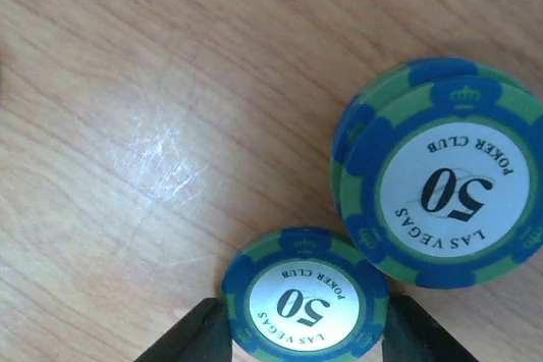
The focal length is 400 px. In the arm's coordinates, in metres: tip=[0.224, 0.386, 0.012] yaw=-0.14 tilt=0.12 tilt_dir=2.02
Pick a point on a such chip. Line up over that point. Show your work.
Such chip: at (307, 301)
Where the gripper would land: (306, 317)
Error right in the image ≈ 0.001 m
Error up in the image ≈ 0.008 m
Image right, in the arm's axes = (cos(yaw), sin(yaw)) = (cos(-0.14), sin(-0.14)) = (0.990, -0.140)
Image up, in the arm's axes = (-sin(yaw), cos(yaw)) = (0.140, 0.990)
Move = error right × image right + error up × image up = 0.001 × (0.990, -0.140) + 0.008 × (0.140, 0.990) = (0.002, 0.008) m
Target = tip + move = (0.224, 0.386) + (0.002, 0.008) = (0.226, 0.394) m
Length of the move = √(0.002² + 0.008²) = 0.008 m
Lined up before the move (within 0.02 m)? 0.008 < 0.02, so yes
